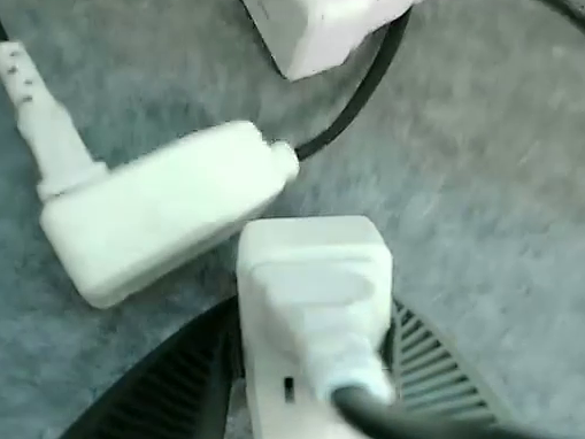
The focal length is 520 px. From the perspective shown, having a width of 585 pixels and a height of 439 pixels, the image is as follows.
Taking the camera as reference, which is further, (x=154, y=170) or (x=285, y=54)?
(x=285, y=54)

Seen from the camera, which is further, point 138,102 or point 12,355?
point 138,102

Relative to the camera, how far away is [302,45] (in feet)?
0.46

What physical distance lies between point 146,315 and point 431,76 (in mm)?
114

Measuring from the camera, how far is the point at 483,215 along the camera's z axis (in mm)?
158

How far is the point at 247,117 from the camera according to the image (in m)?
0.15

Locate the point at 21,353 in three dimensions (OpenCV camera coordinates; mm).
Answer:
(-61, 30, 116)

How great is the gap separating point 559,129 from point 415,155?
5.5 cm

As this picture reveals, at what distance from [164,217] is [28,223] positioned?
42 millimetres

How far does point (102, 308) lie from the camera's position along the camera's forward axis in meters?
0.12

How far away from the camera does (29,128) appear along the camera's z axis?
0.362ft

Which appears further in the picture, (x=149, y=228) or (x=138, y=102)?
(x=138, y=102)

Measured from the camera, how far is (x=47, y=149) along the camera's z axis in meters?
0.11

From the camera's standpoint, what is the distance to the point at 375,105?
0.525 ft

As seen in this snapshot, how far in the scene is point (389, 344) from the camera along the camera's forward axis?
0.346ft

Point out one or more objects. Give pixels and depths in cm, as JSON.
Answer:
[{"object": "socket", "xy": [267, 410], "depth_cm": 11.0}]

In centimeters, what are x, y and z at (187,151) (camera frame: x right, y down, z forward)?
(-2.2, -1.5, 11.2)

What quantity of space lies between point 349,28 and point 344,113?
0.02 m
